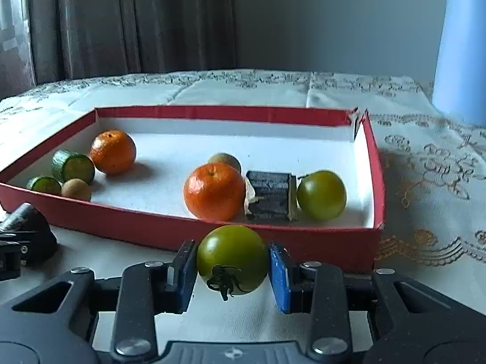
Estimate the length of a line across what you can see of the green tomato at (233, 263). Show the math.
Actual size ≈ 2.9 cm
Endpoints: (221, 226), (244, 294)
Size in the image = √((244 - 221)² + (294 - 226)²) = 72 px
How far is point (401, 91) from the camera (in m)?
0.514
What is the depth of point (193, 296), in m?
0.181
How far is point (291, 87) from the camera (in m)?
0.543
